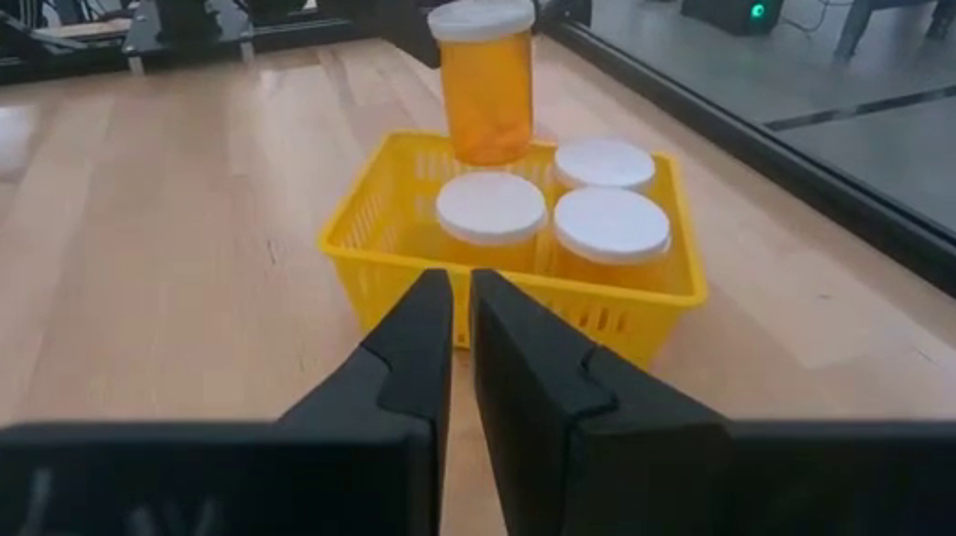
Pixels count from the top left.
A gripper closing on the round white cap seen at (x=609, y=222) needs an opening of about 4.4 cm.
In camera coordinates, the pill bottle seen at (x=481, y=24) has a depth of 24.2 cm.
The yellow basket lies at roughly 23.0 cm from the camera.
